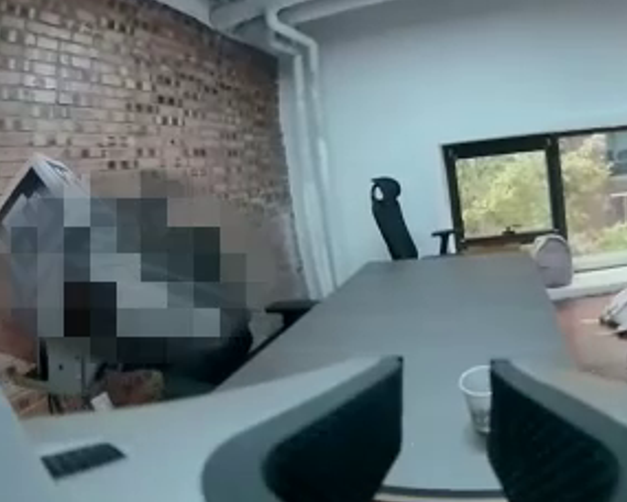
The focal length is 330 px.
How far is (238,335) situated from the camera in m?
1.40

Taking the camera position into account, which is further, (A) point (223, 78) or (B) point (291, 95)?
(B) point (291, 95)

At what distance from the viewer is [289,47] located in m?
2.35

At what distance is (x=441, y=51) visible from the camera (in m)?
2.10

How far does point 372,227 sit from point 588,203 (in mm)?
1803

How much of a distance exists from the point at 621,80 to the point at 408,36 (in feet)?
5.72

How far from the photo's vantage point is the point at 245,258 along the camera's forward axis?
97.68 inches

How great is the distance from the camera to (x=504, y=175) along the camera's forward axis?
2245 millimetres

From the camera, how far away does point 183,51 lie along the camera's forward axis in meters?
1.95

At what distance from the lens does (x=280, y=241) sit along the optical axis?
283.7cm

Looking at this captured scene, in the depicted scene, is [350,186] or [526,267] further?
[350,186]

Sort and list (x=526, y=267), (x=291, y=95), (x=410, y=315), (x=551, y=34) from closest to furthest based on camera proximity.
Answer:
(x=410, y=315), (x=526, y=267), (x=551, y=34), (x=291, y=95)

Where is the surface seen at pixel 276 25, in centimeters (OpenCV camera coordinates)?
(-34.7, -144.0, 198.9)

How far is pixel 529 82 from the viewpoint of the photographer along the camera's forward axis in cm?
184.9

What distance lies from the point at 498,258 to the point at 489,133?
1.33 m

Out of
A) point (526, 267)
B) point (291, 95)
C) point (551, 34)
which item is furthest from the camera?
point (291, 95)

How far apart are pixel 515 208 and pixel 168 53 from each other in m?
2.66

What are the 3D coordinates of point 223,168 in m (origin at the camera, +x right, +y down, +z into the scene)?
(-0.621, -0.532, 2.313)

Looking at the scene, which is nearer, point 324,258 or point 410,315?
point 410,315

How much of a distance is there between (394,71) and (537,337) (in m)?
2.31

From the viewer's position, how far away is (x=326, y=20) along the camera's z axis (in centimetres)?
245.7

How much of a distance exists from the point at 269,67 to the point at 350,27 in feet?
2.52

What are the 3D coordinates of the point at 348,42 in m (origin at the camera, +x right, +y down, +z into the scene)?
(0.179, -1.665, 2.416)
